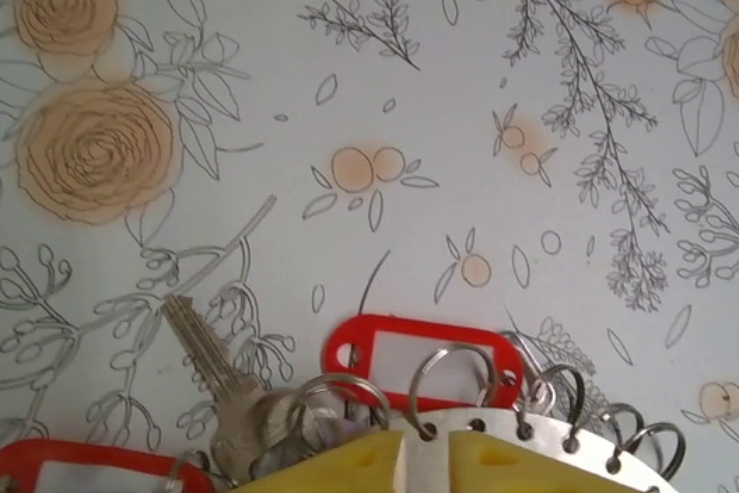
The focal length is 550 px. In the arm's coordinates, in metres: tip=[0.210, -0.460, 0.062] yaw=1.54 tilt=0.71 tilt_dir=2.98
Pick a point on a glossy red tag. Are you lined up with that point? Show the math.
Glossy red tag: pixel (354, 335)
Spot straight below the gripper: (413, 441)
Gap right in the image ≈ -0.014 m
Gap up in the image ≈ 0.025 m
Image right, in the arm's axes = (cos(yaw), sin(yaw)) = (cos(1.54), sin(1.54)) = (0.031, 1.000)
Image up, in the arm's axes = (-sin(yaw), cos(yaw)) = (-1.000, 0.031)
Move = gap right · image right + gap up · image up = -0.014 · (0.031, 1.000) + 0.025 · (-1.000, 0.031) = (-0.025, -0.013) m
Target = tip + move = (0.210, -0.460) + (-0.025, -0.013) = (0.185, -0.473) m
Length of the move = √((-0.025)² + (-0.013)²) = 0.028 m
Lined up (within 0.02 m)? 0.028 ≥ 0.02, so no
